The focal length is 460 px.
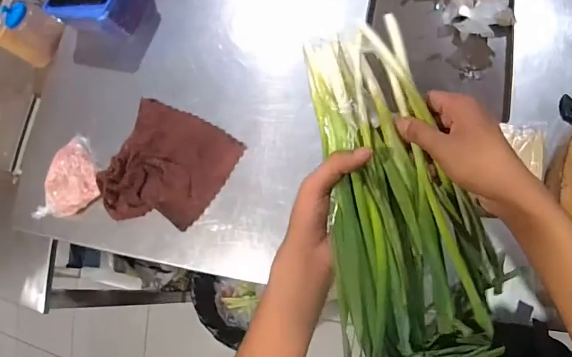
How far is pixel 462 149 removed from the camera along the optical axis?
1.173 ft

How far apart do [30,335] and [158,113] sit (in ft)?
4.08

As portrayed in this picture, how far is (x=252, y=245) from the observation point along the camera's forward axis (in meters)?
0.68

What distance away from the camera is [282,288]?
0.42 metres

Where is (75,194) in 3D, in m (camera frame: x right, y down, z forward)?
(-0.358, 0.018, 0.719)

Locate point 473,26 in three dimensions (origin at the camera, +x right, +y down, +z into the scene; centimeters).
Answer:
(26.1, -22.7, 59.2)

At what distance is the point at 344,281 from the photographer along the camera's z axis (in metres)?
0.41

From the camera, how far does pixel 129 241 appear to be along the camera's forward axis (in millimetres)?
729

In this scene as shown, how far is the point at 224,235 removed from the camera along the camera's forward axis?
26.92 inches

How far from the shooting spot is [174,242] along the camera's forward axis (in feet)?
2.31

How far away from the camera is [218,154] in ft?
2.35

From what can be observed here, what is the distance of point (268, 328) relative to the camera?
419 millimetres

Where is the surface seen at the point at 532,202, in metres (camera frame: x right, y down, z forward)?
(0.188, 0.015, 0.313)
